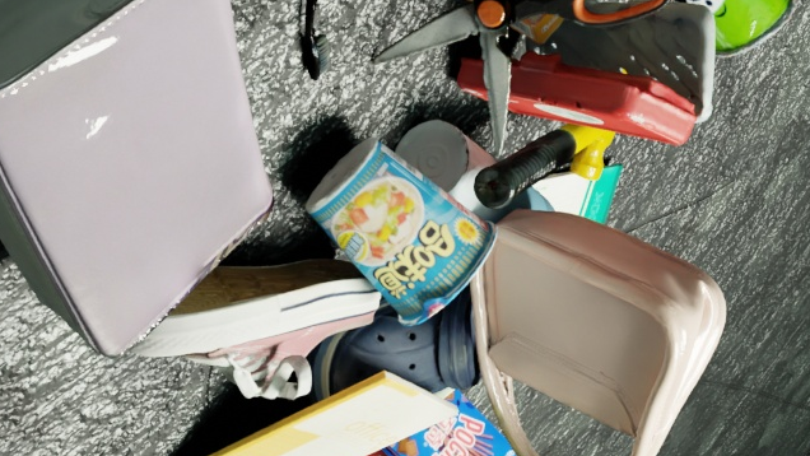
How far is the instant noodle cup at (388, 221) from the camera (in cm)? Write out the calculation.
Edges: (335, 164), (461, 292)
Physical size across the line of sight ≈ 12.6 cm
Size in pixels = √((461 − 335)² + (292 − 164)²) = 180 px
Focal length ≈ 1170 px
Depth = focal length × physical size / size in pixels = 1170 × 12.6 / 180 = 81.9 cm
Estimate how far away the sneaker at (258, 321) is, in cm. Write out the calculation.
Edges: (159, 324), (369, 323)
Physical size across the line of sight ≈ 14.4 cm
Size in pixels = √((369 − 159)² + (324 − 323)²) = 210 px
Depth = focal length × physical size / size in pixels = 1170 × 14.4 / 210 = 80.2 cm
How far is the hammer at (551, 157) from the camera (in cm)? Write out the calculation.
Edges: (471, 177), (617, 179)
Physical size across the line of sight ≈ 12.1 cm
Size in pixels = √((617 − 471)² + (179 − 177)²) = 146 px
Depth = focal length × physical size / size in pixels = 1170 × 12.1 / 146 = 97.0 cm
